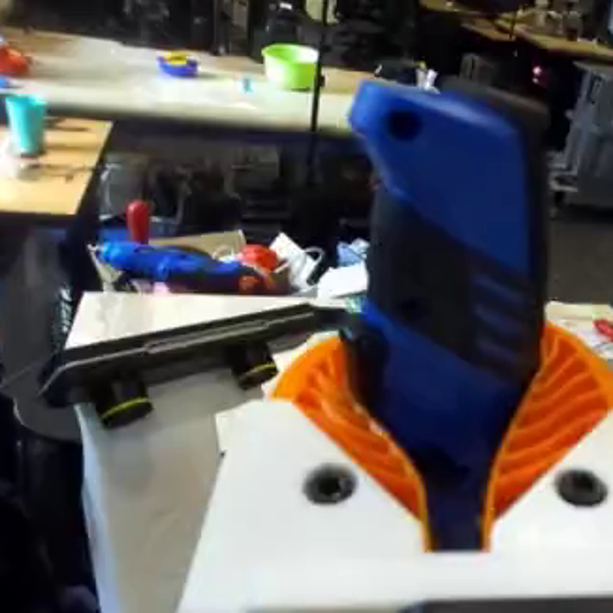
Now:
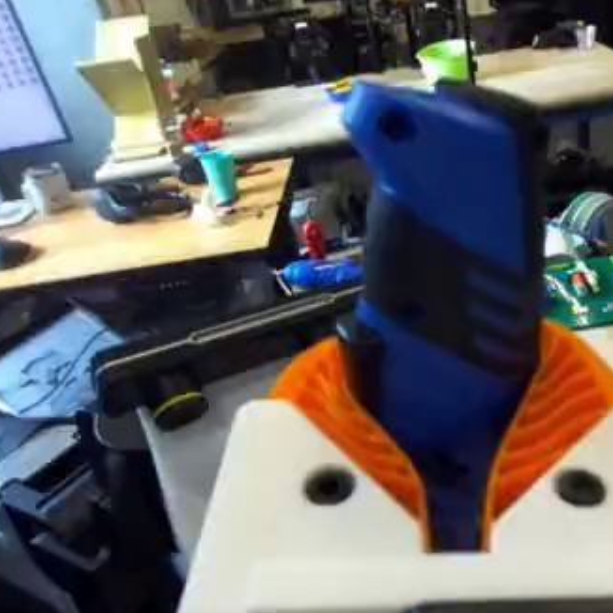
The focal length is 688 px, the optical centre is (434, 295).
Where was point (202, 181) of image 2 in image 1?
[0, 123]
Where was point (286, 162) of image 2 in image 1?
[105, 125]
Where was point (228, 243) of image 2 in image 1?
[29, 201]
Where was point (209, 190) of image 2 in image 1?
[11, 137]
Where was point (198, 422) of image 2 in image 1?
[137, 422]
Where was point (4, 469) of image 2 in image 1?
out of view
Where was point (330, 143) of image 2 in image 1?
[156, 115]
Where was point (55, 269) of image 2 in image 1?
out of view
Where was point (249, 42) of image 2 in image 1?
out of view
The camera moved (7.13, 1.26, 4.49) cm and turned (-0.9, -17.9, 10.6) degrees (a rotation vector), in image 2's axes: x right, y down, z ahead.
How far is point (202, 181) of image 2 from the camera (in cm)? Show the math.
In image 1: (0, 123)
Lens distortion: small
Without the rotation = (0, 123) rotated by (0.9, 17.9, -10.6) degrees = (235, 189)
Parallax in x = 235 - 202 = 33 px
Pixels from centre = 235 - 434 = -199 px
Depth = (focal length * move right - pixels from centre * move ahead) / parallax = (688 * 7.13 - (-199) * 4.49) / 33 = (4905.44 - (-893.51)) / 33 = 5798.95 / 33 = 175.7 cm
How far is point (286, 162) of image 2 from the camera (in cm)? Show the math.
In image 1: (105, 125)
Lens distortion: small
Without the rotation = (105, 125) rotated by (0.9, 17.9, -10.6) degrees = (316, 169)
Parallax in x = 316 - 286 = 30 px
Pixels from centre = 316 - 434 = -118 px
Depth = (focal length * move right - pixels from centre * move ahead) / parallax = (688 * 7.13 - (-118) * 4.49) / 30 = (4905.44 - (-529.82)) / 30 = 5435.26 / 30 = 181.2 cm
